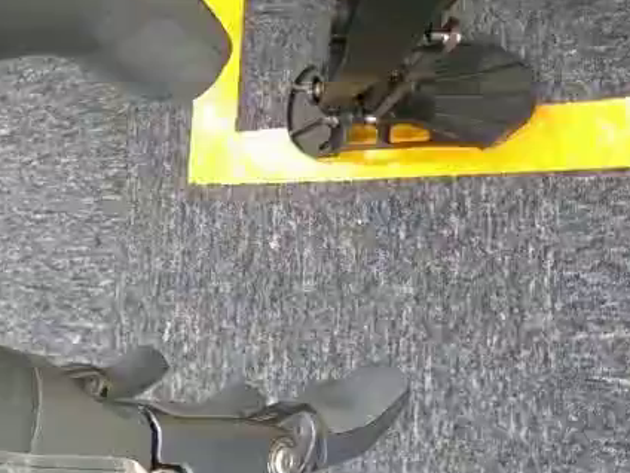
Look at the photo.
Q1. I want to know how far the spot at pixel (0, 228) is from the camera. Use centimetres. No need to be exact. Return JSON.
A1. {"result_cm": 83}

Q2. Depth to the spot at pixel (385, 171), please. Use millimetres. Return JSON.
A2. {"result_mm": 639}

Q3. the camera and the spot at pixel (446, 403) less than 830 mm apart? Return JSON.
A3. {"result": true}

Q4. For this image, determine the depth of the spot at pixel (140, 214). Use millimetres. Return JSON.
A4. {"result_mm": 747}

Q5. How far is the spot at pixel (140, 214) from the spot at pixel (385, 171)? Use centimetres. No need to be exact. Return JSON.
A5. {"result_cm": 30}

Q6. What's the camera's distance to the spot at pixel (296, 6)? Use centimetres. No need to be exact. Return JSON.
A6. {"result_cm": 70}

